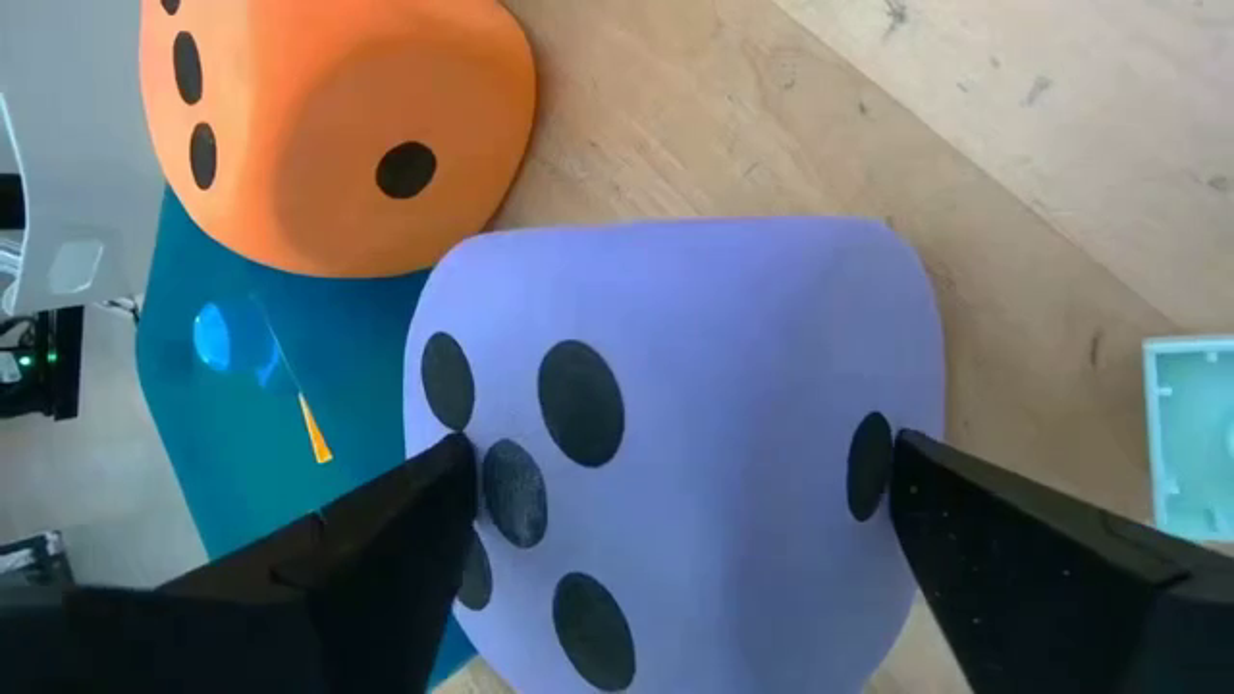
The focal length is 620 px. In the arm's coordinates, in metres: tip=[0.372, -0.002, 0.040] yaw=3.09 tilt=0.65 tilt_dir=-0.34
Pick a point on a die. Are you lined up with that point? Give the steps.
Die: at (675, 444)
Spot straight below the gripper: (680, 457)
Offset right in the picture ≈ 0.015 m
Offset up in the picture ≈ 0.014 m
Picture right, in the arm's axes = (cos(yaw), sin(yaw)) = (cos(3.09), sin(3.09)) = (-0.999, 0.052)
Picture up, in the arm's axes = (-sin(yaw), cos(yaw)) = (-0.052, -0.999)
Move = offset right × picture right + offset up × picture up = 0.015 × (-0.999, 0.052) + 0.014 × (-0.052, -0.999) = (-0.016, -0.013) m
Target = tip + move = (0.372, -0.002) + (-0.016, -0.013) = (0.356, -0.015) m
Length of the move = √((-0.016)² + (-0.013)²) = 0.021 m
Lined up (within 0.02 m)? 0.021 ≥ 0.02, so no
